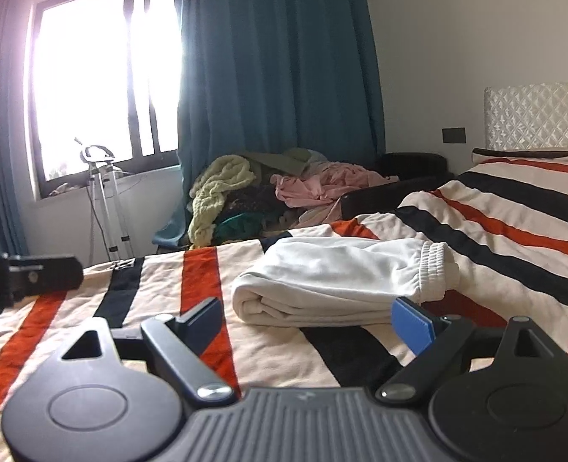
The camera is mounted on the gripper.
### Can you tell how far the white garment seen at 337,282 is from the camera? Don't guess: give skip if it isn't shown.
0.53 m

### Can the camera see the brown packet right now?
no

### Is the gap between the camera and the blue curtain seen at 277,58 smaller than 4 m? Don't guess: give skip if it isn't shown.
yes

